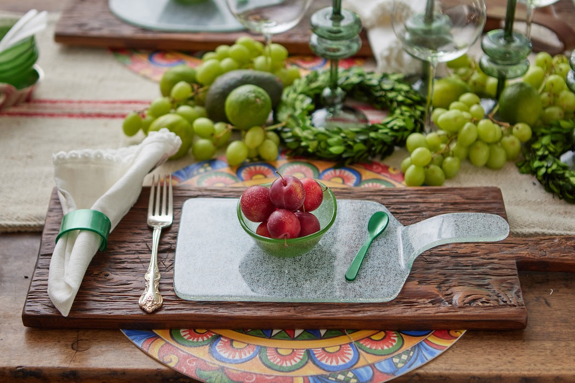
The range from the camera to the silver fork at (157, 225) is 42 in.
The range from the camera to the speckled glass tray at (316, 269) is 39 in.
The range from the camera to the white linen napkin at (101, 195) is 43 in.
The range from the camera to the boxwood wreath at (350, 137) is 47 in.
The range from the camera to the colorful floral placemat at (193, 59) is 56 in.
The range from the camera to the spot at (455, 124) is 46 in.
